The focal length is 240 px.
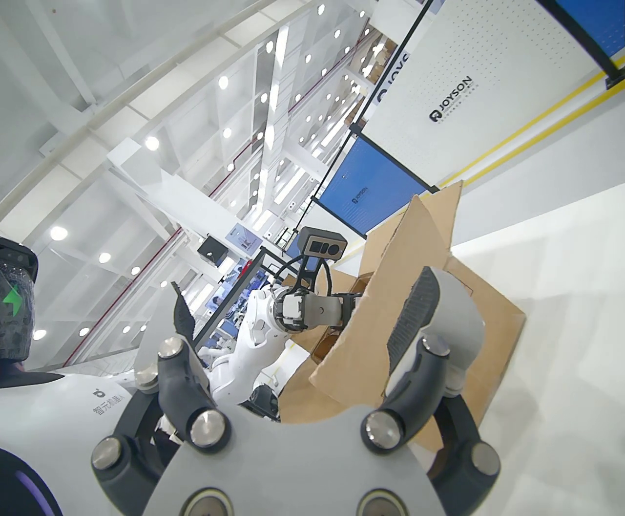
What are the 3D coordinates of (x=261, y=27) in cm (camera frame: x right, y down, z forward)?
(-88.6, -439.6, 400.3)

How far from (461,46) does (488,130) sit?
2.146 ft

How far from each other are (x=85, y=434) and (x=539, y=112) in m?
2.566

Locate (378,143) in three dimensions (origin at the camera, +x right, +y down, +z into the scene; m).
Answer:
(0.713, -1.234, 2.365)

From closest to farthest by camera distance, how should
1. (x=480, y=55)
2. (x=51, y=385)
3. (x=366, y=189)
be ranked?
1. (x=51, y=385)
2. (x=480, y=55)
3. (x=366, y=189)

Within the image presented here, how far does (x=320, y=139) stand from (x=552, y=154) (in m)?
6.702

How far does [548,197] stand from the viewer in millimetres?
1203

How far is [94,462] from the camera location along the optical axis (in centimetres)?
6.2

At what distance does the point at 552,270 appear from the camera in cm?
34.9

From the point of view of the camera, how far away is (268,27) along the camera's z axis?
13.191ft

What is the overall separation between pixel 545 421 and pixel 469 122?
7.324 ft

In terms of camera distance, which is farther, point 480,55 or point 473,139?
point 473,139

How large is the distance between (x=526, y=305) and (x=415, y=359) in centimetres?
41.9

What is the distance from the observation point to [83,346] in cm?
520.9

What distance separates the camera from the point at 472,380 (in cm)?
32.1

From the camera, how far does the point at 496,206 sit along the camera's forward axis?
1541mm

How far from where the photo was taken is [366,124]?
226.3cm

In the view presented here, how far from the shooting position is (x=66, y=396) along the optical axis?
1.117ft

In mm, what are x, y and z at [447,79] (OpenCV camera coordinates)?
(1014, -1355, 1605)

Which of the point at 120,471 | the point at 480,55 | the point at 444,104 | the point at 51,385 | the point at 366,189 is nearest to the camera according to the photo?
the point at 120,471

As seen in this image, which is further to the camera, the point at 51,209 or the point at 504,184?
the point at 51,209

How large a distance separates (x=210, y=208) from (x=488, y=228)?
4152 millimetres
